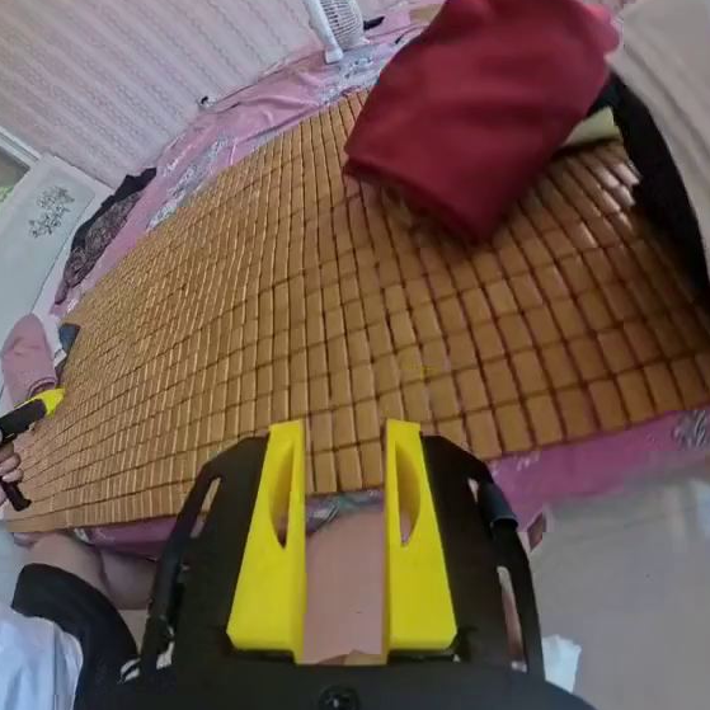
- Along the camera's optical axis, how much farther is pixel (145, 395) than pixel (396, 288)? Use a full sentence.
- Behind pixel (396, 288), at a greater camera distance, sits pixel (145, 395), by 15.0 cm.
- How far would I have to move to get from pixel (43, 306) to pixel (497, 173) in a straight line? Use a full sentence.
- Measured point to point, pixel (43, 306) and pixel (497, 173) are 181.8 cm apart.
- Give a pixel on the bed, and its distance along the optical axis in centimeters.
- (619, 436), 23.0 cm
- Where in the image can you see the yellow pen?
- I can't tell, because I don't see any yellow pen.
